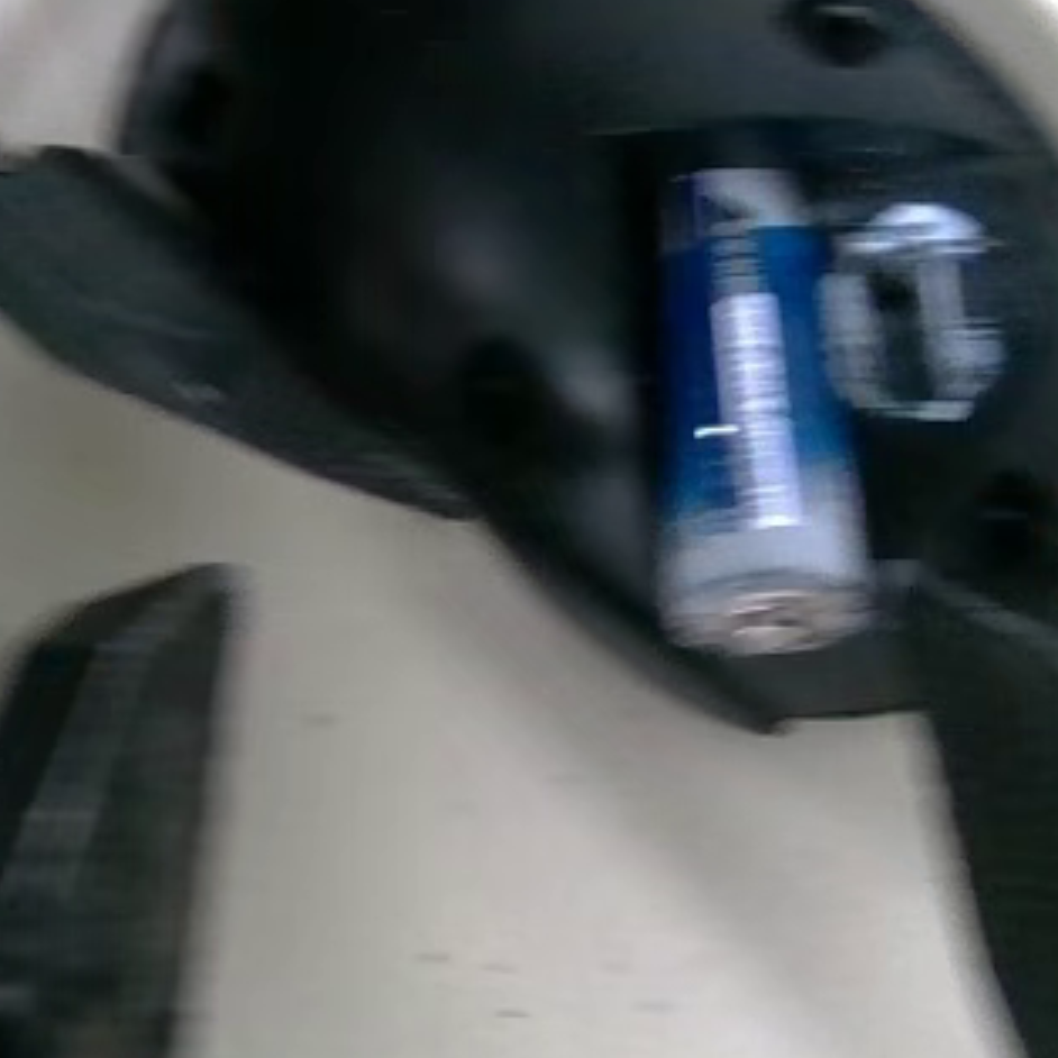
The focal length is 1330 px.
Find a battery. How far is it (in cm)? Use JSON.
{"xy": [742, 416], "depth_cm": 10.6}
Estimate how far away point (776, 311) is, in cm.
10.8
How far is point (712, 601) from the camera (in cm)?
10.4
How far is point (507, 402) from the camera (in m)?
0.116
